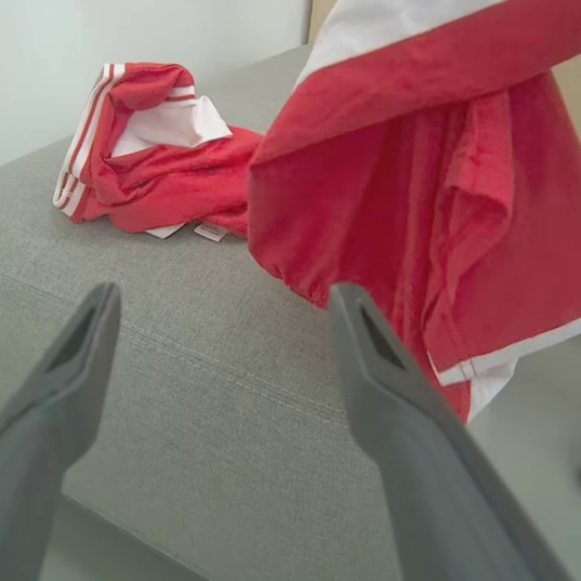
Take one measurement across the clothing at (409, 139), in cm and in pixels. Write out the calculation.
Real span ≈ 13.6 cm
Endpoints: (268, 134), (579, 146)
Apparent span = √((579 − 268)² + (146 − 134)²) = 311 px
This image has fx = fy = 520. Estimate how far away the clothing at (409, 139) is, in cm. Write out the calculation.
Distance = focal length × real span ÷ apparent span = 520 × 13.6 ÷ 311 = 22.7 cm
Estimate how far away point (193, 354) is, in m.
0.39
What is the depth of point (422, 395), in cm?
8.4
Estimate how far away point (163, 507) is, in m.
0.43
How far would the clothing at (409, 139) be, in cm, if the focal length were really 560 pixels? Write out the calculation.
Distance = focal length × real span ÷ apparent span = 560 × 13.6 ÷ 311 = 24.5 cm
